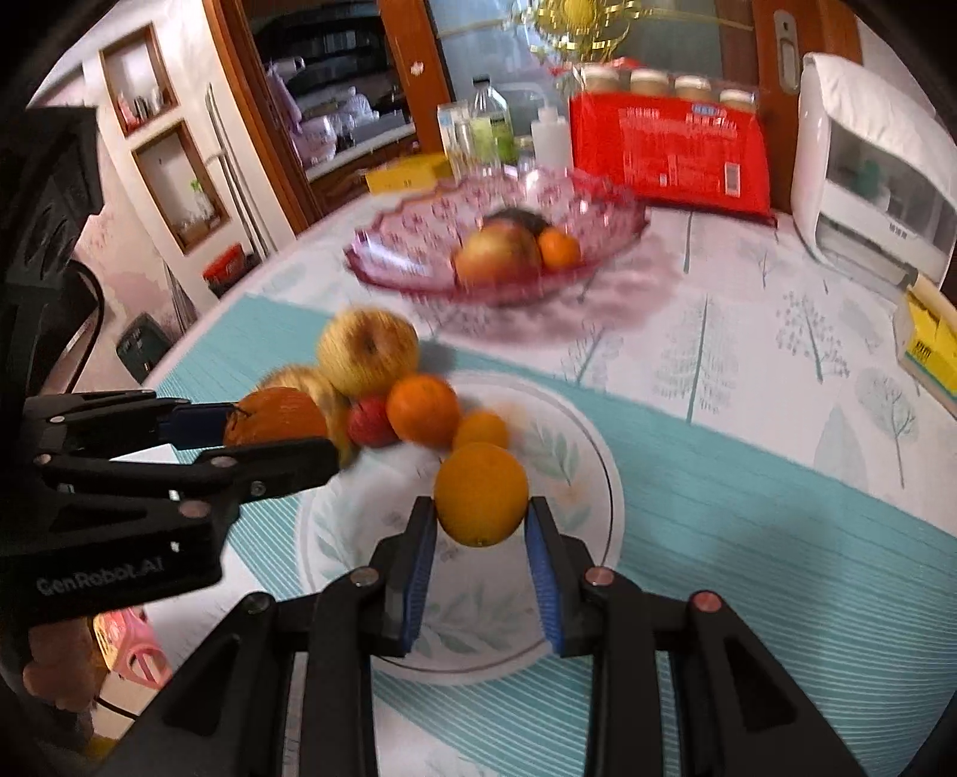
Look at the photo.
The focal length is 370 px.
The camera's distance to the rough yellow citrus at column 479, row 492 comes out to 11 cm.
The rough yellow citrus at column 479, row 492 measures 3 cm across.
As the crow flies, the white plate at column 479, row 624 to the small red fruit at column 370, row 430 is 13 cm.
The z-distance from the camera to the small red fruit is 23 cm.
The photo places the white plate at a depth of 16 cm.
